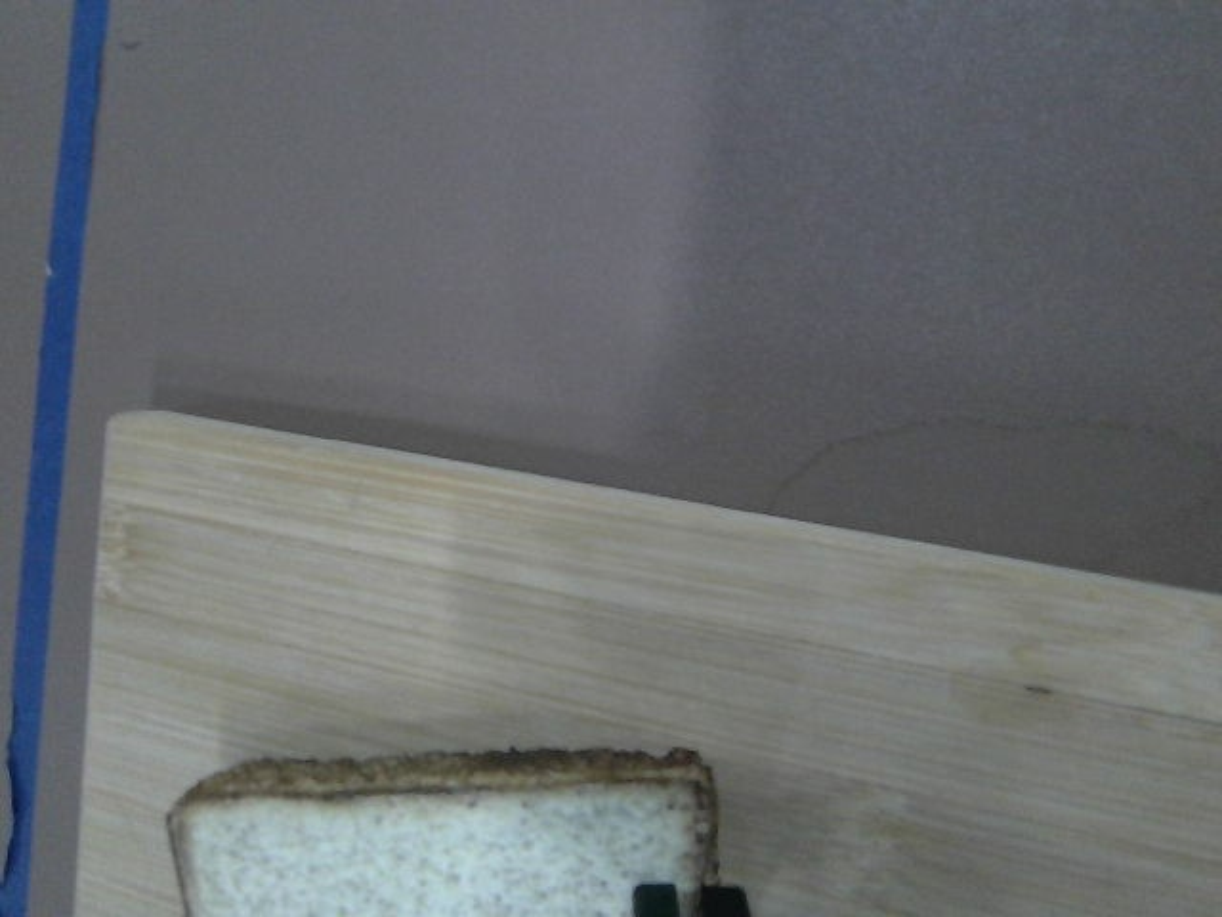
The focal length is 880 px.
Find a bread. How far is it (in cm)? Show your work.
Position in the image: (499, 831)
Edges: (170, 832), (715, 832)
Span in the image = 715 - 170 = 545 px
Physical span ≈ 9.8 cm
Depth = focal length * physical span / span in the image = 880 * 9.8 / 545 = 15.8 cm
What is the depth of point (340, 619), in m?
0.182
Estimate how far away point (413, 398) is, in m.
0.192
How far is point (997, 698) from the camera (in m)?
0.151
